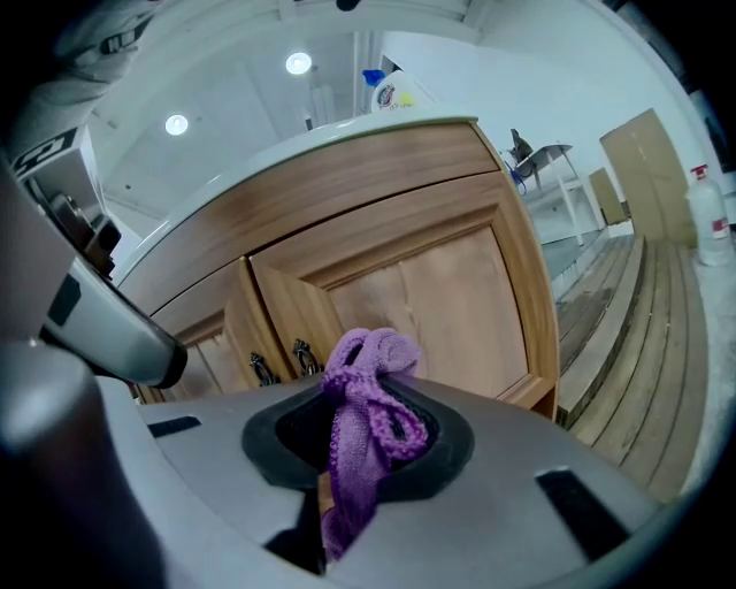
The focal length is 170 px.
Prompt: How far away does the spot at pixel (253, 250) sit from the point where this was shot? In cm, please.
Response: 12.9 centimeters.

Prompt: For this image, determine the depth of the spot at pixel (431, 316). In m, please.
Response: 0.143 meters.

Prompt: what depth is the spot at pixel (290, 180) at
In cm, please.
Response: 13.1 centimeters.

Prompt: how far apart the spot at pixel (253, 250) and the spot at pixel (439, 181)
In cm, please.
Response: 17.7 centimeters.

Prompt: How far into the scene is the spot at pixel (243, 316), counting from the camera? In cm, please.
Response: 12.6 centimeters.

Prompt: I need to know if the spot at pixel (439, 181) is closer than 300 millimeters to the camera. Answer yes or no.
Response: Yes.

